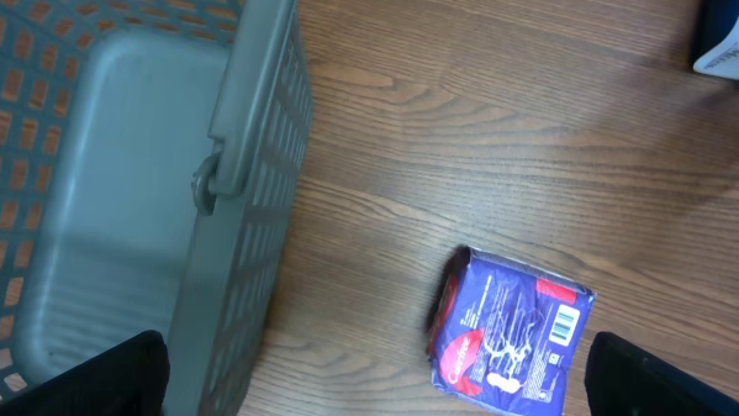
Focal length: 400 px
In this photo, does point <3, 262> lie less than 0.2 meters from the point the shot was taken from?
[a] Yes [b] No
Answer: [b]
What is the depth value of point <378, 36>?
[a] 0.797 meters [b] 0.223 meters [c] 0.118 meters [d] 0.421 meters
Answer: [d]
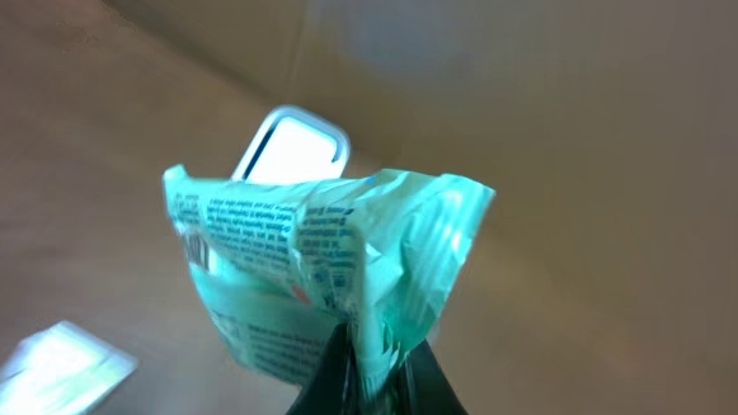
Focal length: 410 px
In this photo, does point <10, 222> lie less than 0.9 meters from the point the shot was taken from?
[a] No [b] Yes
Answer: [b]
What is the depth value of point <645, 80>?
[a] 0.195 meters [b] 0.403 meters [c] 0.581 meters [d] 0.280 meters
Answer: [d]
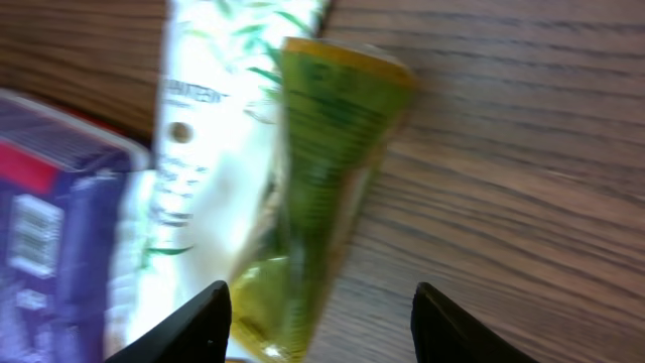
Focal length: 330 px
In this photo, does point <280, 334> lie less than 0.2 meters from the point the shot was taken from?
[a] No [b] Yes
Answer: [b]
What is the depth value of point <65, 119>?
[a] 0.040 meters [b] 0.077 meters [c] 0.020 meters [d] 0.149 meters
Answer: [d]
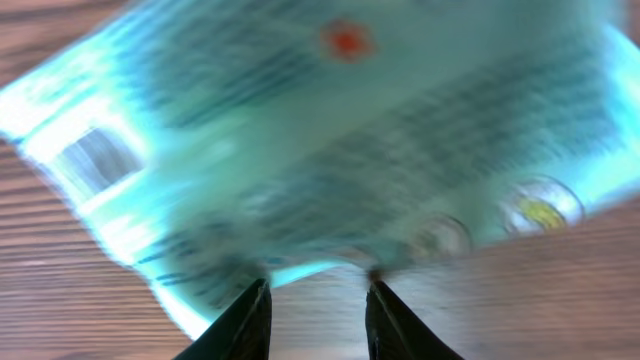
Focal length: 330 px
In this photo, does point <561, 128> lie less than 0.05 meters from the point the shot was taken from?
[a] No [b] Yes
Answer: [a]
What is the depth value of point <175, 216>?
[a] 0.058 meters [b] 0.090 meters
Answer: [b]
